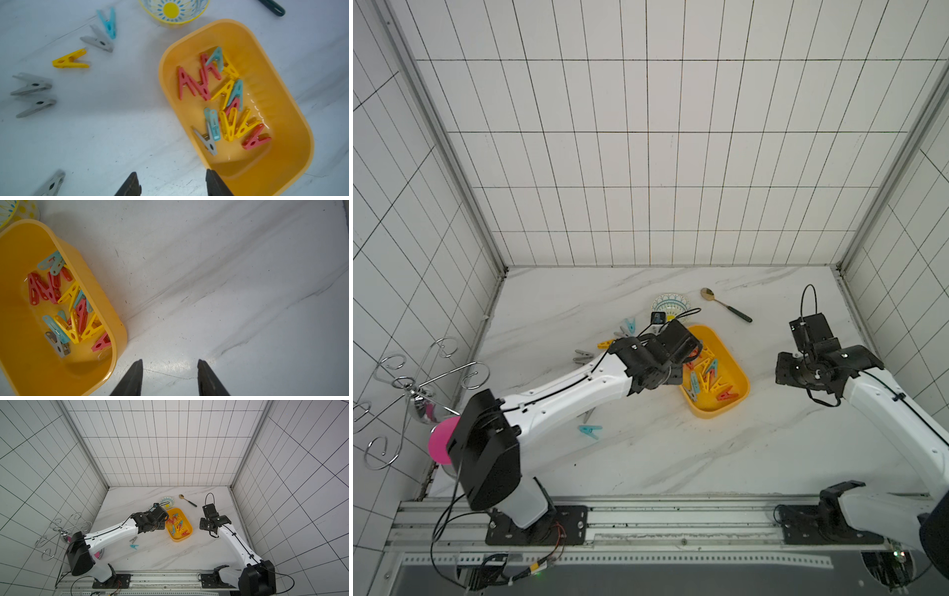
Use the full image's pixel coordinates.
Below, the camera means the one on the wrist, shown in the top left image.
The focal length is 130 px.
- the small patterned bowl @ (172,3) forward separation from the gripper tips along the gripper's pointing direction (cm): 24.8
